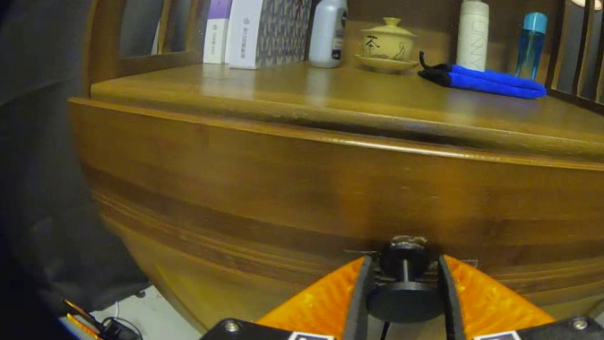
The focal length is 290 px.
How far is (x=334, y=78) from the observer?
0.26 meters

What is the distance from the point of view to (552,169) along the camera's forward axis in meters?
0.10

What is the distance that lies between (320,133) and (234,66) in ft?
0.67

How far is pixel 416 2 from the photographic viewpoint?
370 millimetres

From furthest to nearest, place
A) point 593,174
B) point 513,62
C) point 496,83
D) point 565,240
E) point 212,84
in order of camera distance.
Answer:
point 513,62 → point 496,83 → point 212,84 → point 565,240 → point 593,174

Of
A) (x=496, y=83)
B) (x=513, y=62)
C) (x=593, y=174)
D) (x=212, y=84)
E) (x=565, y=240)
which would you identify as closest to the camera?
(x=593, y=174)

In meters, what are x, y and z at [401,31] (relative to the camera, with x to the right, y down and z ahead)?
(0.111, -0.193, 0.304)

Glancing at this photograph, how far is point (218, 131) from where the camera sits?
5.75 inches

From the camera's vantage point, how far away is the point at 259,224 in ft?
0.57

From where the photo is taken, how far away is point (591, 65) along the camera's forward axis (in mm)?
228

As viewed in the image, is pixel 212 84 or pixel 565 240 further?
pixel 212 84

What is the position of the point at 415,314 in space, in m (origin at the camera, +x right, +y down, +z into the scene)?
(0.047, 0.082, 0.119)

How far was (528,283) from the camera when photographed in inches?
5.64

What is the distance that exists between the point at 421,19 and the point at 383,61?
158 mm

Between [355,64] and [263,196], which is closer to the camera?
[263,196]

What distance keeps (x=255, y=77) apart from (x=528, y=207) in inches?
9.02

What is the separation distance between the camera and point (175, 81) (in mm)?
213

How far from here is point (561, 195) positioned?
0.357ft

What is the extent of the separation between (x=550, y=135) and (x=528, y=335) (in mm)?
128

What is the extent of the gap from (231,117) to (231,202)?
0.06 metres

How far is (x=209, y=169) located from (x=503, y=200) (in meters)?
0.16

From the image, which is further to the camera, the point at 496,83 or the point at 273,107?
the point at 496,83

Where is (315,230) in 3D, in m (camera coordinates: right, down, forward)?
(0.006, 0.038, 0.162)
